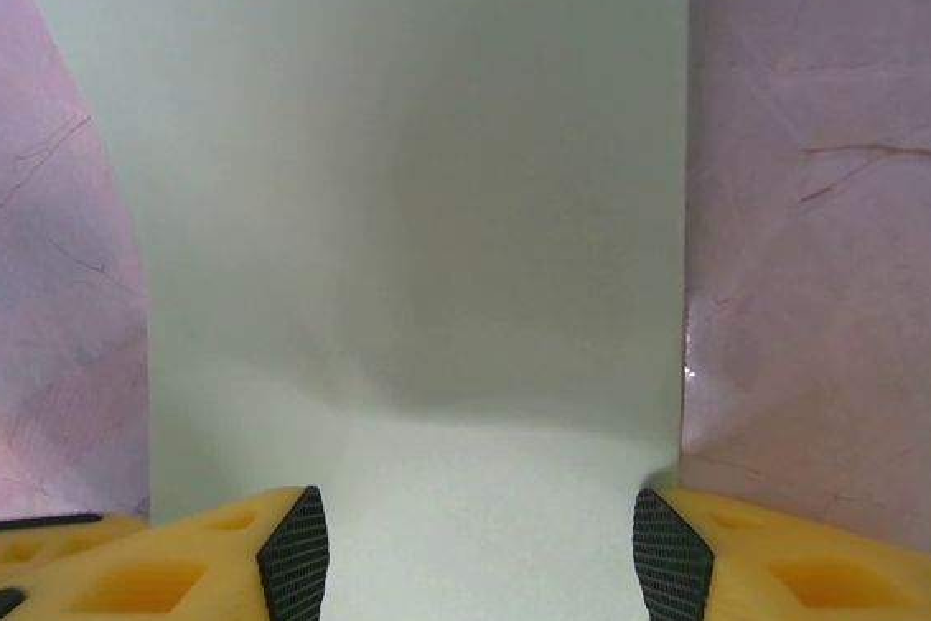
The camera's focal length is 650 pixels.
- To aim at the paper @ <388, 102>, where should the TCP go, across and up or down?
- Move 0.5 inches to the left and 2.2 inches up to align with the paper @ <388, 102>.
